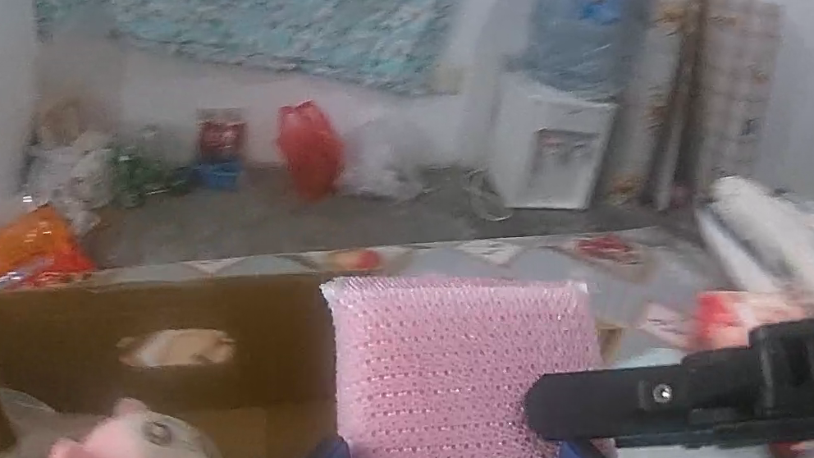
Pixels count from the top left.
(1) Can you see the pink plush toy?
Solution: Yes.
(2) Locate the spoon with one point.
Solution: I can't see the spoon here.
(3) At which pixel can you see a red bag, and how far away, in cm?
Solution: (308,148), 169 cm
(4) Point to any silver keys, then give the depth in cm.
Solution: The camera can't see the silver keys from here.
